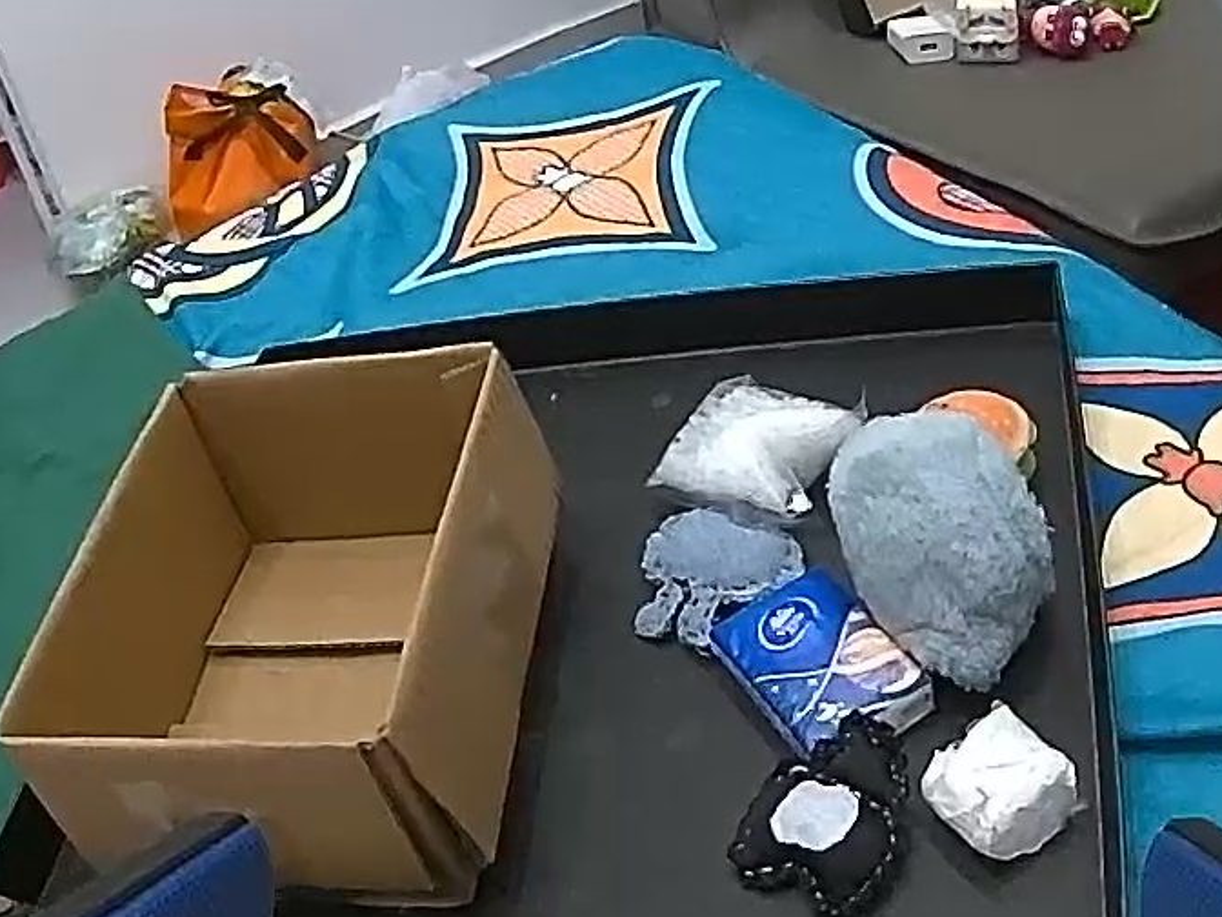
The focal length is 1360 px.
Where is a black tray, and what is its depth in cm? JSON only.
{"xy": [608, 901], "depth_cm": 44.7}
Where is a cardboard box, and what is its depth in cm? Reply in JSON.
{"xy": [295, 614], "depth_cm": 56.1}
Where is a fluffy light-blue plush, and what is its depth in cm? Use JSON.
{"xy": [941, 532], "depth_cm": 45.0}
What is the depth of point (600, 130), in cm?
84.6
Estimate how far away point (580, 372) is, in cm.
66.0
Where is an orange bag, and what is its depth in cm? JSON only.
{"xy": [244, 137], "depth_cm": 155.2}
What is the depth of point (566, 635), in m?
0.539
